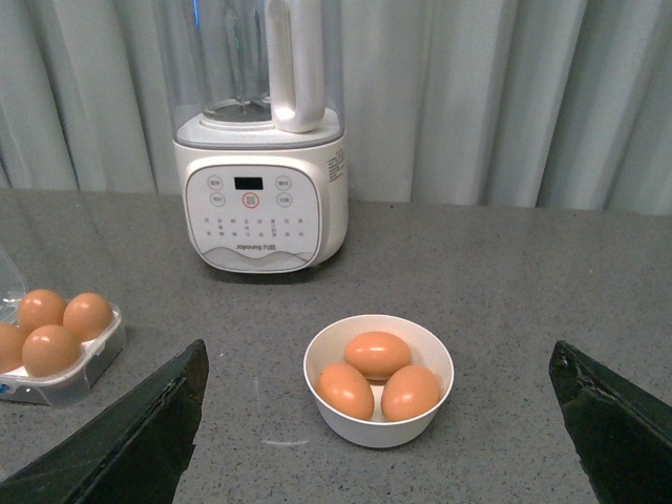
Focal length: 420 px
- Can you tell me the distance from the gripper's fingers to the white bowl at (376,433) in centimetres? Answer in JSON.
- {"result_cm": 22.5}
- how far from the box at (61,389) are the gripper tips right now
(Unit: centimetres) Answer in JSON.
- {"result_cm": 35.5}
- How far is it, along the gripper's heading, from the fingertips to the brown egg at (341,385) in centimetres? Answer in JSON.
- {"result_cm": 15.3}
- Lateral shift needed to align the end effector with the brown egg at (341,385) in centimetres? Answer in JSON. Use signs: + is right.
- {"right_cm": -0.5}
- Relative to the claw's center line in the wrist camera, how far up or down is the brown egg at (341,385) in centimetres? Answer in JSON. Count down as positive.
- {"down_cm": 17.7}
